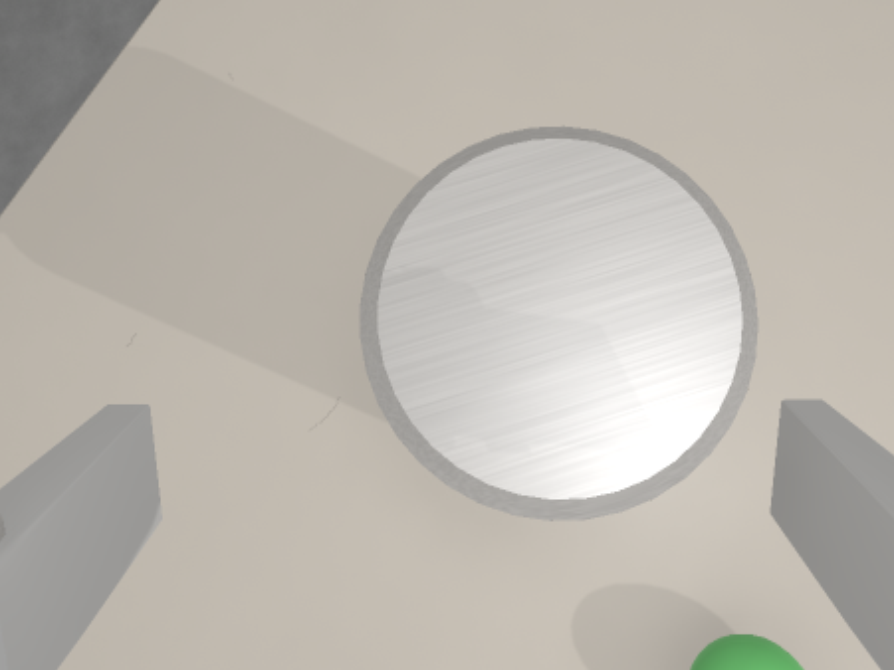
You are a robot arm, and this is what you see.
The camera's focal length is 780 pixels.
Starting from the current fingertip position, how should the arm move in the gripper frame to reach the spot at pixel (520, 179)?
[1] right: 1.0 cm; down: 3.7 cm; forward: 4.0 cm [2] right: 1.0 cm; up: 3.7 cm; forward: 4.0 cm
2
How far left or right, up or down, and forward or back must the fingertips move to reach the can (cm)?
right: 1.6 cm; up: 1.2 cm; forward: 2.8 cm
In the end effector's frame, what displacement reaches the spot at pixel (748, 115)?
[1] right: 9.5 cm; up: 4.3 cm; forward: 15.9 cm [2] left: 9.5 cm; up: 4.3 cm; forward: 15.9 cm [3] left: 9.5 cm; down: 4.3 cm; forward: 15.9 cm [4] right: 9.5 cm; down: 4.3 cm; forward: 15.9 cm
1
